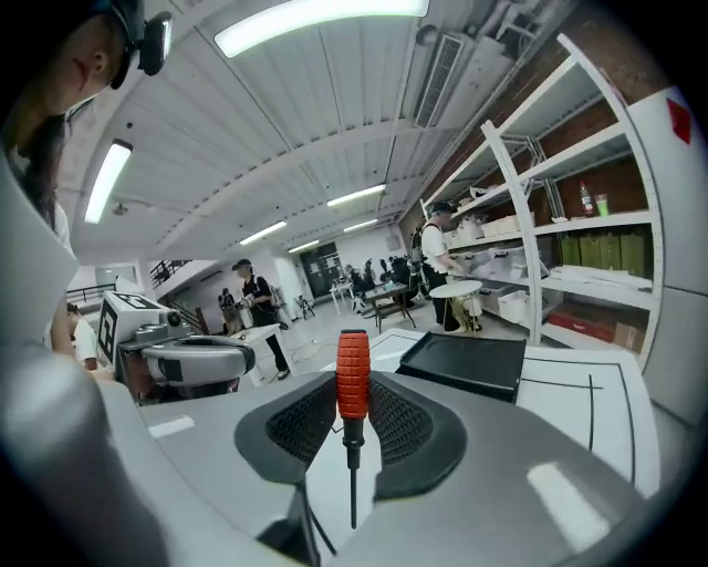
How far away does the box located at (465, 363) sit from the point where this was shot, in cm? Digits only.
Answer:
27.2
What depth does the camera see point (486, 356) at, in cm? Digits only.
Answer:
26.3
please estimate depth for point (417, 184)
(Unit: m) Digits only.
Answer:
3.903
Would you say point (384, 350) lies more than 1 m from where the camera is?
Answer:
Nope
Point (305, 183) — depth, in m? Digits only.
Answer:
2.756
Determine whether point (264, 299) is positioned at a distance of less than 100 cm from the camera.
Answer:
Nope
